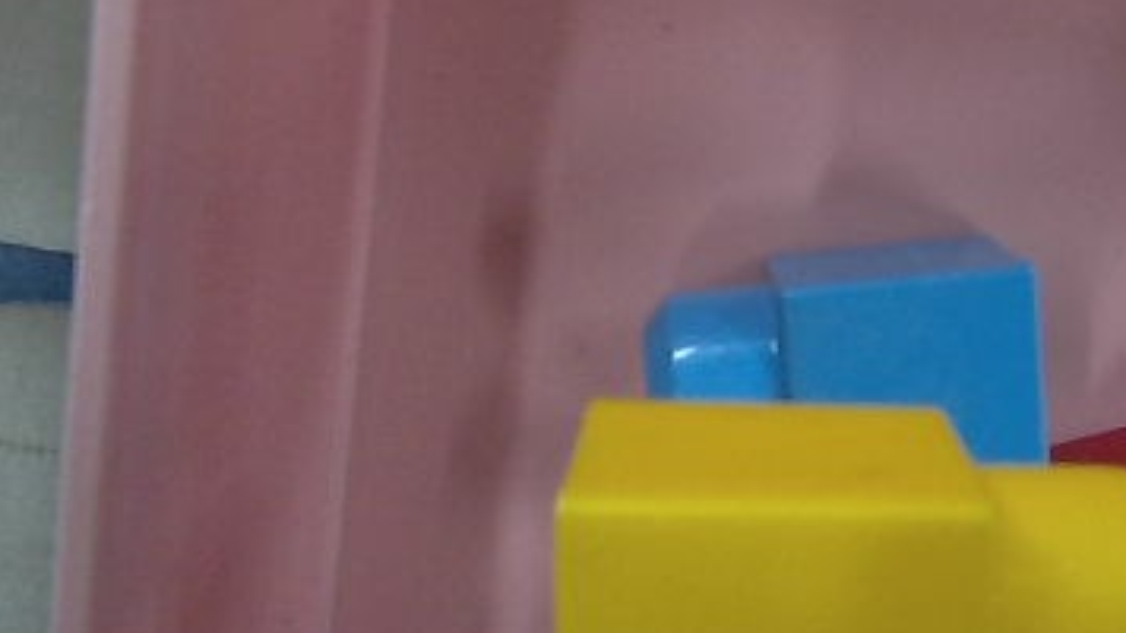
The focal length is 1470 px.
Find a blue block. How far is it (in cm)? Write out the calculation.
Position in the image: (906, 324)
Opposite edges: (646, 349), (1039, 349)
Size in pixels = 1039 - 646 = 393 px
Real size ≈ 5.9 cm
Depth = focal length * real size / size in pixels = 1470 * 5.9 / 393 = 22.1 cm
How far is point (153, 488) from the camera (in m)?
0.161
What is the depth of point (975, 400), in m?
0.221
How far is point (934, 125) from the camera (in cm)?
24.8
